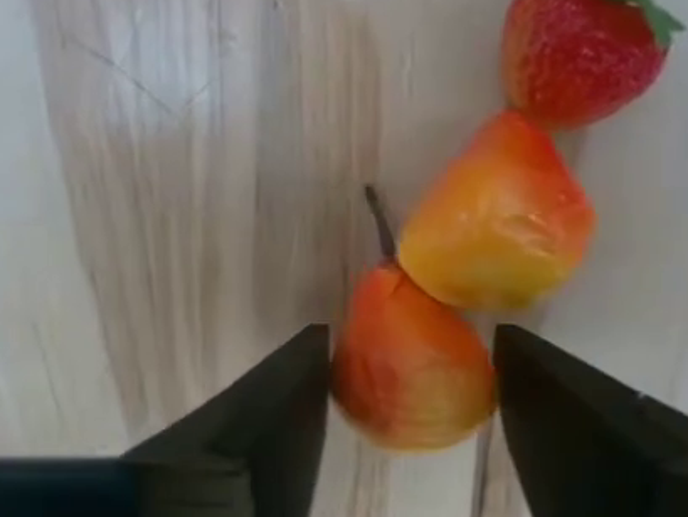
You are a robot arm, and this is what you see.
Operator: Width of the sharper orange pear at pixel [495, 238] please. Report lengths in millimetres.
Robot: 30
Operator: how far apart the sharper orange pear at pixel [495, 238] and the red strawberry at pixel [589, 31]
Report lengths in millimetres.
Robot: 33
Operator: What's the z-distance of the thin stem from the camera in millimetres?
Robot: 105
